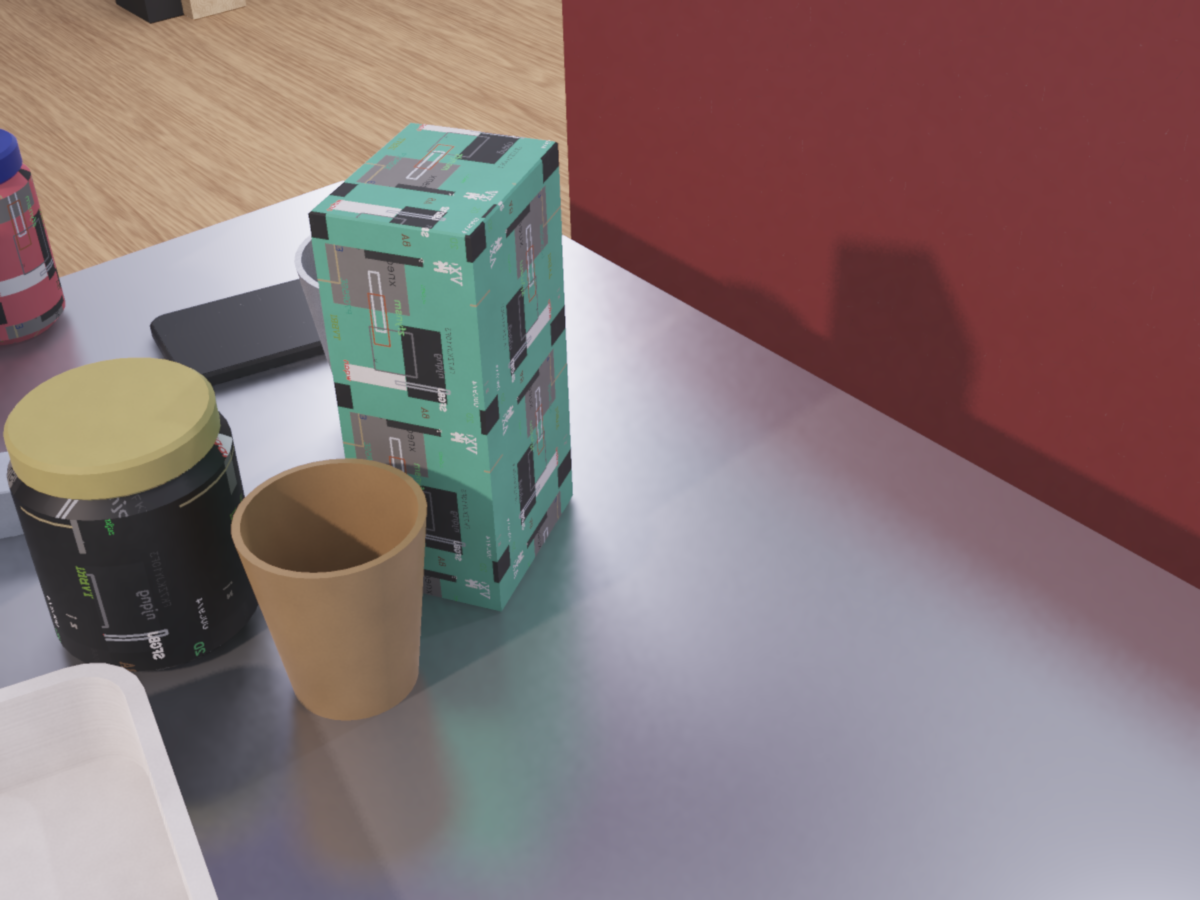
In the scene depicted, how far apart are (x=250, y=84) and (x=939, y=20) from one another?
2.203 metres

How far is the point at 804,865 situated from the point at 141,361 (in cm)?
31.6

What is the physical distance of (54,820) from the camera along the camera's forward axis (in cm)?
51.8

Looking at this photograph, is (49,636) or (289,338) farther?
(289,338)

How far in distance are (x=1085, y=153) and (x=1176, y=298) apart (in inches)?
3.30

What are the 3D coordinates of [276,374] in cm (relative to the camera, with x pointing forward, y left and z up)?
(75.7, 16.6, 3.9)

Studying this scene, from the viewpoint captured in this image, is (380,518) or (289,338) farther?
(289,338)

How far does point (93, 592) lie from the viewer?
0.550 metres

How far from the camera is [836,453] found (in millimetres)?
690

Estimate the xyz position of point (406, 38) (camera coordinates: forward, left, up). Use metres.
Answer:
(2.932, 0.385, 0.820)

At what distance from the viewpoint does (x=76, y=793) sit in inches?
20.77

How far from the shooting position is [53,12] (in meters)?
3.106

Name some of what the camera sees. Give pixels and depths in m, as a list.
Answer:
- box [455, 342]: 0.533 m

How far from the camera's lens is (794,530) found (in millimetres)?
644

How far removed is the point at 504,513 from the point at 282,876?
0.536 ft

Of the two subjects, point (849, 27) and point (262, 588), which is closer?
point (262, 588)

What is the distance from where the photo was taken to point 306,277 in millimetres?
660

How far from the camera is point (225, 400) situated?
0.739m
